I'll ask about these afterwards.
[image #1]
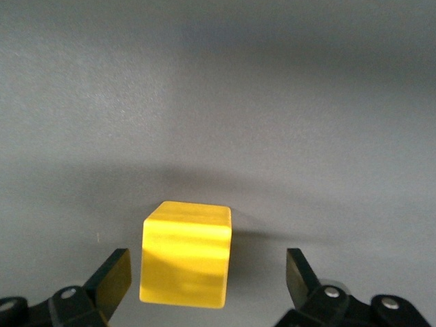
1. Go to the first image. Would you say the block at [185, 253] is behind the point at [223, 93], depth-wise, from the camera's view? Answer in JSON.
{"result": false}
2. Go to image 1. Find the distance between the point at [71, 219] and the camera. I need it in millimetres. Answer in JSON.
{"result_mm": 197}
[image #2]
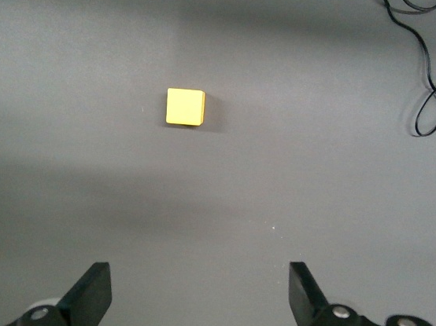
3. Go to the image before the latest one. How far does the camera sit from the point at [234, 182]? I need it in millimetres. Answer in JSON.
{"result_mm": 192}
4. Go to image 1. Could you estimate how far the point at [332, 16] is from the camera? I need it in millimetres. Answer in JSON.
{"result_mm": 182}
